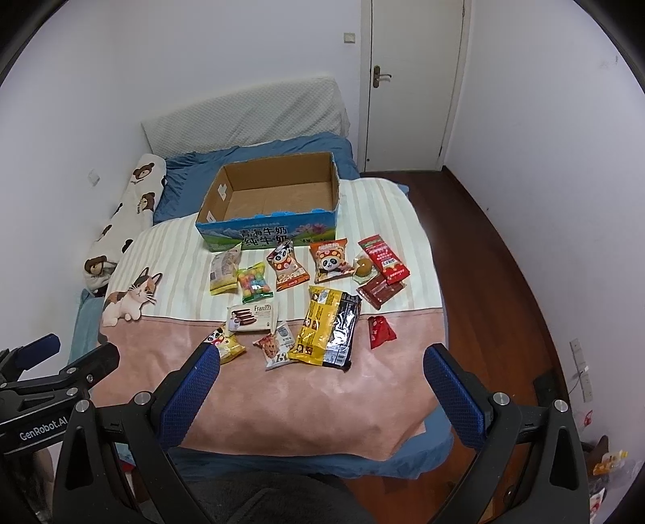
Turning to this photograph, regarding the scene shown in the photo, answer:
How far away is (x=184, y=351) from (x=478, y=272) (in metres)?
1.69

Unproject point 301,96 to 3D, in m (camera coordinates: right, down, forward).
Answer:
(-0.139, -1.258, 1.440)

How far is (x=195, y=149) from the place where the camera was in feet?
5.23

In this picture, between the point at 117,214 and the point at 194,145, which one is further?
the point at 194,145

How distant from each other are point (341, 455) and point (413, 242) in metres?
0.52

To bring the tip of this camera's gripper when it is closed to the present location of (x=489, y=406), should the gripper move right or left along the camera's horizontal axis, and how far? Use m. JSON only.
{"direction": "right", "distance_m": 0.062}

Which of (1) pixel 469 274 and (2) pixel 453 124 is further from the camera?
(2) pixel 453 124

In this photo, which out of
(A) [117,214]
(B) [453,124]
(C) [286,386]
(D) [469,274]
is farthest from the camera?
(B) [453,124]

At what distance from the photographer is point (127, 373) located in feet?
1.27

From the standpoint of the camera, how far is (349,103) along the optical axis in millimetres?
1577

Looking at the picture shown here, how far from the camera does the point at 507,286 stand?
1364mm

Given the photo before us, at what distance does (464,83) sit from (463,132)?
1.516 ft

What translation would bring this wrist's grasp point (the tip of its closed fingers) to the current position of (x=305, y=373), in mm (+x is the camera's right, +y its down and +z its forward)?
(-27, 134, 267)

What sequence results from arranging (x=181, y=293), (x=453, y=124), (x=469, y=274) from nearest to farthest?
(x=181, y=293)
(x=469, y=274)
(x=453, y=124)

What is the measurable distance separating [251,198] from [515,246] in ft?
5.92

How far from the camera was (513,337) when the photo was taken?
115.2 cm

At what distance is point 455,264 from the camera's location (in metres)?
1.49

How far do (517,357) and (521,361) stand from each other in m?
0.04

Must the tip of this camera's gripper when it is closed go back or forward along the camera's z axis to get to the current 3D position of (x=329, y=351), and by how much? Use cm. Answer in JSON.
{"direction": "forward", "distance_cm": 26.9}

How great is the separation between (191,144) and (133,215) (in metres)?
0.79

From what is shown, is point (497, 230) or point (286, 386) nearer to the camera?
point (286, 386)

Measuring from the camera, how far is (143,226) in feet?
3.69

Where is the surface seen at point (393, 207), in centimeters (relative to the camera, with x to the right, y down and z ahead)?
(18.5, -16.7, 60.3)

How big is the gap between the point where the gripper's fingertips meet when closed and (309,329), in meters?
0.29

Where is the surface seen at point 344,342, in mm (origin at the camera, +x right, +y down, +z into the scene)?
(39, 117, 403)

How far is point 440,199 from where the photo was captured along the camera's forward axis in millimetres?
1875

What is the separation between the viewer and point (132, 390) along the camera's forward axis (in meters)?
0.37
